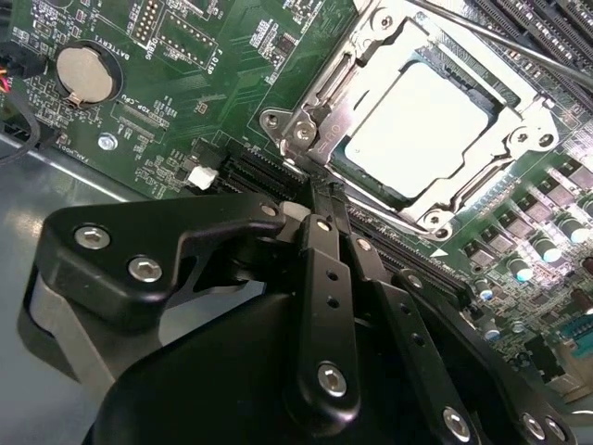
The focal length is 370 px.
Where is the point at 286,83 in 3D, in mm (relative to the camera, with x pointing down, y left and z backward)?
(-51, 3, -137)

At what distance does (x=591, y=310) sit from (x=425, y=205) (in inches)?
4.16

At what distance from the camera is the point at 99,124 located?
149mm

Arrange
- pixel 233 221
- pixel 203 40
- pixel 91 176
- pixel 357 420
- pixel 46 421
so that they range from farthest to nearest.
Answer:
pixel 46 421 > pixel 91 176 > pixel 203 40 > pixel 233 221 > pixel 357 420

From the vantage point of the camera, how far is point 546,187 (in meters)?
0.153

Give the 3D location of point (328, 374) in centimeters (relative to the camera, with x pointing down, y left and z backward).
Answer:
(2.7, -0.6, -6.4)

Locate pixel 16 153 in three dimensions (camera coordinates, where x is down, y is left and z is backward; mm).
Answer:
(-24, 101, -131)

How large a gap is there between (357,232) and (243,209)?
7.9 cm

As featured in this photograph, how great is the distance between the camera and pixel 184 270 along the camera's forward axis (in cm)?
9.1

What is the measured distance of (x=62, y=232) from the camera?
0.068 metres

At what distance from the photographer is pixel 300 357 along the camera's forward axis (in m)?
0.064

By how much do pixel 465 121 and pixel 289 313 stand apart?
10.1 centimetres

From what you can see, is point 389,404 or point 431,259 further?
point 431,259

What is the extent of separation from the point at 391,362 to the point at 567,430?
0.141 feet

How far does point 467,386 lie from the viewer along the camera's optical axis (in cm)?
9.2

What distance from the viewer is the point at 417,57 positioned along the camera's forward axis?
0.411 feet

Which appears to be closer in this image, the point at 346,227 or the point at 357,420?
the point at 357,420

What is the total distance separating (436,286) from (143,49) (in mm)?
169

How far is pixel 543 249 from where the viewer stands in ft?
0.545

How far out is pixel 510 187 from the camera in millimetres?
157

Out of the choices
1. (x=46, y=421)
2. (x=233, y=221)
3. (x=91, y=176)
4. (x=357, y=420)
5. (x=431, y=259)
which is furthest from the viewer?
(x=46, y=421)

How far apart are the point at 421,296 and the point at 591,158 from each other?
0.337 feet
